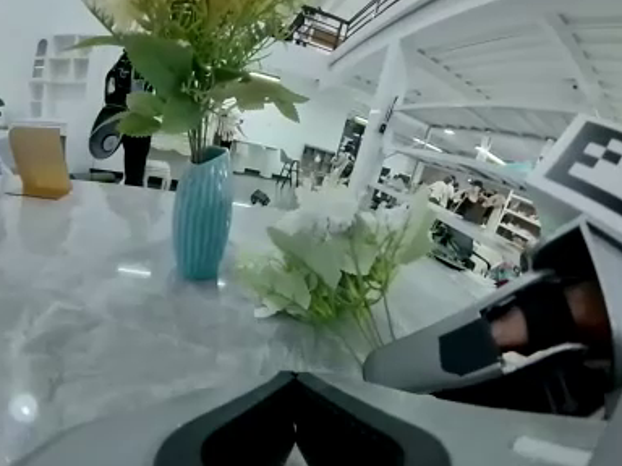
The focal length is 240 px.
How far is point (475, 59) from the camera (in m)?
2.054
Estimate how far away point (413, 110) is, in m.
2.079
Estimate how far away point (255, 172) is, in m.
5.070
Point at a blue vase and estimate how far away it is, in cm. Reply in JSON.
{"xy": [201, 216], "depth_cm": 20.2}
